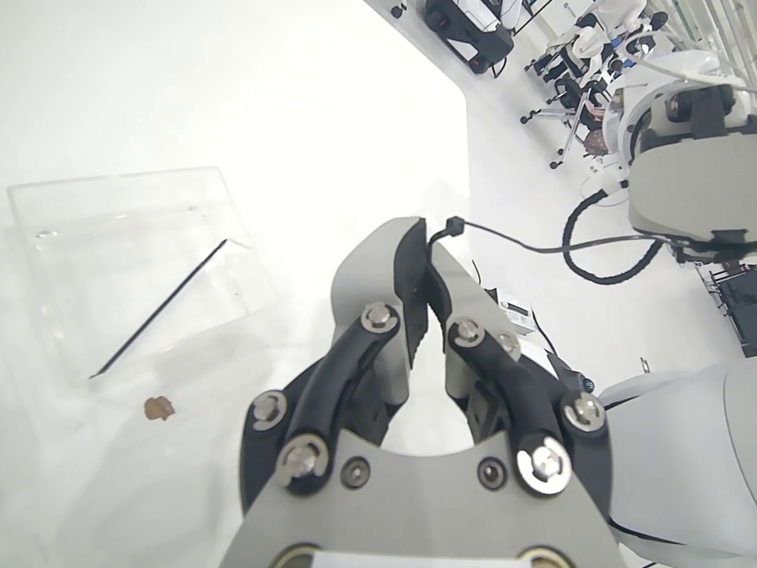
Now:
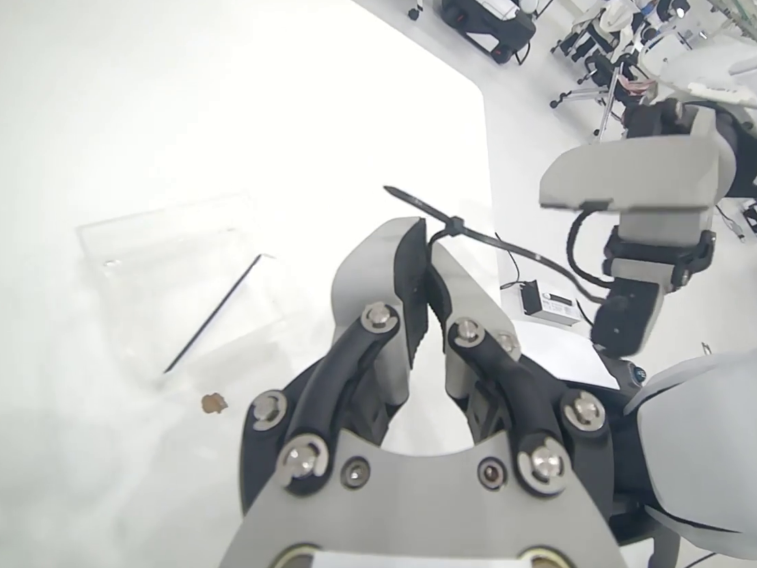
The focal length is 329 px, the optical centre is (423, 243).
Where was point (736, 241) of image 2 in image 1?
[676, 266]
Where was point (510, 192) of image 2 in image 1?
[476, 200]
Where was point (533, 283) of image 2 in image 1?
[493, 291]
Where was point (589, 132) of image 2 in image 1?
[553, 150]
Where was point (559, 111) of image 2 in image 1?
[528, 127]
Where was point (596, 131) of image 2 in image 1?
[560, 150]
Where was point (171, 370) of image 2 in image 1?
[108, 368]
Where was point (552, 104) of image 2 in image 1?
[522, 119]
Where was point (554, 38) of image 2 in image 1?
[529, 57]
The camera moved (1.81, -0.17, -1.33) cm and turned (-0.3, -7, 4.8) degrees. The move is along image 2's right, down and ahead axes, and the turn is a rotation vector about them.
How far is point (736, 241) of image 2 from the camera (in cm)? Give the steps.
In image 1: (676, 266)
Lens distortion: too large to triangulate
Depth ~ 357.6 cm
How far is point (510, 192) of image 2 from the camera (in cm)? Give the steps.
In image 1: (476, 200)
Lens distortion: small
With the camera's turn undone = (476, 200) rotated by (0.3, 7, -4.8) degrees = (514, 191)
Disparity in x = 514 - 510 = 4 px, too small to triangulate
Depth ~ 177.3 cm
